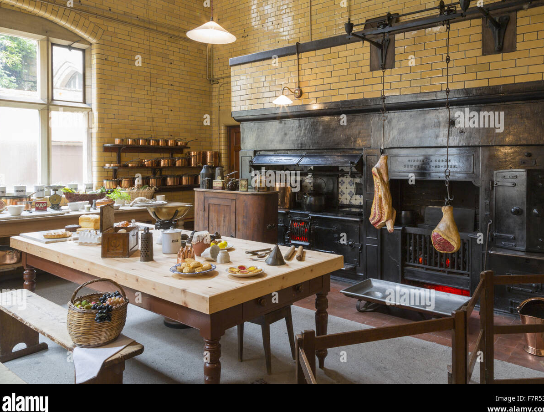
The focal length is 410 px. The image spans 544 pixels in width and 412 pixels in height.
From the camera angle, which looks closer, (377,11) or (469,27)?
(469,27)

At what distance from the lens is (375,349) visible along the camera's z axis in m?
3.59

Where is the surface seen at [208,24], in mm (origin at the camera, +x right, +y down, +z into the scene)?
(-592, -1691, 3770)

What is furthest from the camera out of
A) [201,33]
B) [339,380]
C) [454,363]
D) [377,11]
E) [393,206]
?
[377,11]

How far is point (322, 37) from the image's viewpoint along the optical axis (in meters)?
7.57

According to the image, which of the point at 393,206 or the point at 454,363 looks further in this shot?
the point at 393,206

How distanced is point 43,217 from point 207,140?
5222 mm

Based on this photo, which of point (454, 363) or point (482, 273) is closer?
point (454, 363)

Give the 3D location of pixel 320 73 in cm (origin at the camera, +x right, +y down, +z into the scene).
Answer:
(70, -192, 585)

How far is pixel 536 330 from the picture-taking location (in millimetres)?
2293

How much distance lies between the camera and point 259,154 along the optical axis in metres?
6.71

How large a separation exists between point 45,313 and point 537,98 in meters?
4.87

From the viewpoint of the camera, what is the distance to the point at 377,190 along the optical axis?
4.49 m

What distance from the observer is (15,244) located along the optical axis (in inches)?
149

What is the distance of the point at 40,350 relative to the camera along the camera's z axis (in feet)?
11.7

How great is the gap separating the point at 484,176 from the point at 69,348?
4.22 metres

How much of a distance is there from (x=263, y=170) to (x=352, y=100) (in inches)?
76.1

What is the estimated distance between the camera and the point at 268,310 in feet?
8.46

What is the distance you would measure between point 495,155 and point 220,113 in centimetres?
673

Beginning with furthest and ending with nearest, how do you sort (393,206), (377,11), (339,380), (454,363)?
(377,11) → (393,206) → (339,380) → (454,363)

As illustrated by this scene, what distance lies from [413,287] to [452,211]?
3.14ft

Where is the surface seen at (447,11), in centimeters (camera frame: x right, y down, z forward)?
(185, -206, 424)
